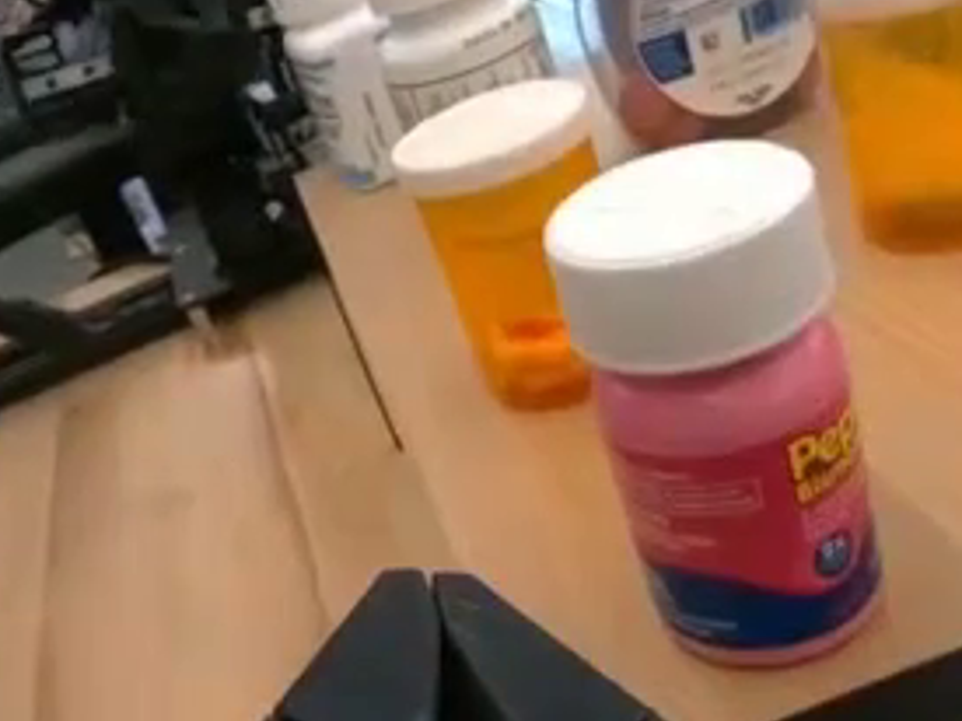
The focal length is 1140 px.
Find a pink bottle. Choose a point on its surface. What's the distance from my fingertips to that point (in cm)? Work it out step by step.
Where the fingertips would meet: at (439, 614), depth ≈ 10.9 cm
Pink bottle: at (725, 414), depth ≈ 15.6 cm
Forward = object depth - fingertip depth = 15.6 - 10.9 = 4.7 cm
Right of the fingertips ≈ 4.4 cm
Down from the fingertips ≈ -1.9 cm
Total distance = sqrt(forward^2 + right^2 + down^2) = sqrt(4.7^2 + 4.4^2 + (-1.9)^2) = 6.7 cm
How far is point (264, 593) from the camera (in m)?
0.505
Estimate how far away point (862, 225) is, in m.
0.284
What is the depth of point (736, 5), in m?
0.335
